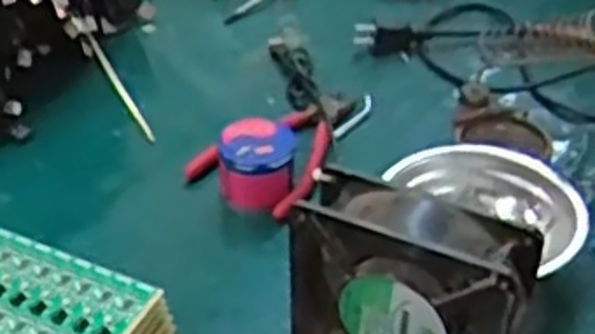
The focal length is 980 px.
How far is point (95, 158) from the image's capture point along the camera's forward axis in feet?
2.380

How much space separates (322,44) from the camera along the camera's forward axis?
32.13 inches

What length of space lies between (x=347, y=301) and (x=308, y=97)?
0.929 ft

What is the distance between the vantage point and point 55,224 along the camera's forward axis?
66.5 cm

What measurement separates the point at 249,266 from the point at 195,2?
35.3 centimetres

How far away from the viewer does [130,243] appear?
2.115 ft

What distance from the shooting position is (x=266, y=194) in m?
0.665

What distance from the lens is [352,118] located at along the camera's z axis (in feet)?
2.454

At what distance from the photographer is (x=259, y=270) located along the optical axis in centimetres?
61.5

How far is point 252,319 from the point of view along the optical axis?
0.599 meters

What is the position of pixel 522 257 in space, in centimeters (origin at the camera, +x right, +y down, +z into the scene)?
(11.0, 4.5, 48.2)

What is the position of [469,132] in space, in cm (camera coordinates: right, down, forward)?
(13.1, -2.6, 75.6)

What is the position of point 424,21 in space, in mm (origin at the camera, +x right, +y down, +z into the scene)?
(105, -120, 833)

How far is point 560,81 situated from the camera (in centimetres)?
76.1

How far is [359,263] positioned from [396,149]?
20.4cm

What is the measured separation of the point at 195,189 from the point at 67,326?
225 millimetres

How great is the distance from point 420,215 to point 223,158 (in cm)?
19.8
